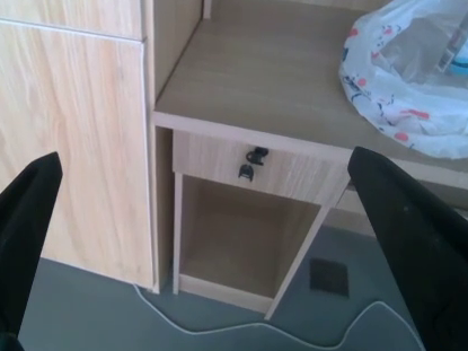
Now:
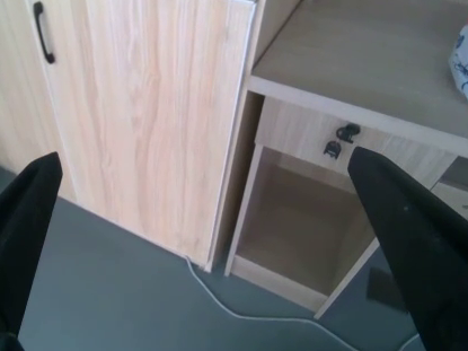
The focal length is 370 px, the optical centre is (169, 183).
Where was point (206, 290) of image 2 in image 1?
[158, 313]
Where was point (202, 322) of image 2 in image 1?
[157, 346]
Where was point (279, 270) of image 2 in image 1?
[223, 281]
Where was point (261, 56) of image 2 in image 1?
[163, 88]
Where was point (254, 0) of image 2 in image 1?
[141, 40]
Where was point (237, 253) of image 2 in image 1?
[181, 272]
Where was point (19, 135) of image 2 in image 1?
out of view
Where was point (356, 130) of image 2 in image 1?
[264, 152]
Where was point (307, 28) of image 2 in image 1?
[207, 50]
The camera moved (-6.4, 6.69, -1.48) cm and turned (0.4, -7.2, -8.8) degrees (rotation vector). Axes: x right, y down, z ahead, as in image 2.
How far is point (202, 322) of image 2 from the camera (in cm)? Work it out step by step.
Match in image 1: (157, 346)
Lens distortion: small
Corrected for the turn = (157, 346) rotated by (-0.4, 7.2, 8.8) degrees = (178, 349)
Shift in y = 349 − 322 = 27 px
Pixels from centre = 349 − 183 = 166 px
Depth = (focal length × move down − pixels from centre × move ahead) / shift = (370 × 6.69 − 166 × (-1.48)) / 27 = (2475.3 − (-245.68)) / 27 = 2720.98 / 27 = 100.8 cm
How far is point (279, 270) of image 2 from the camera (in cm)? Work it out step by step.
Match in image 1: (223, 281)
Lens distortion: small
Corrected for the turn = (223, 281) rotated by (-0.4, 7.2, 8.8) degrees = (255, 297)
Shift in y = 297 − 270 = 27 px
Pixels from centre = 297 − 183 = 114 px
Depth = (focal length × move down − pixels from centre × move ahead) / shift = (370 × 6.69 − 114 × (-1.48)) / 27 = (2475.3 − (-168.72)) / 27 = 2644.02 / 27 = 97.9 cm
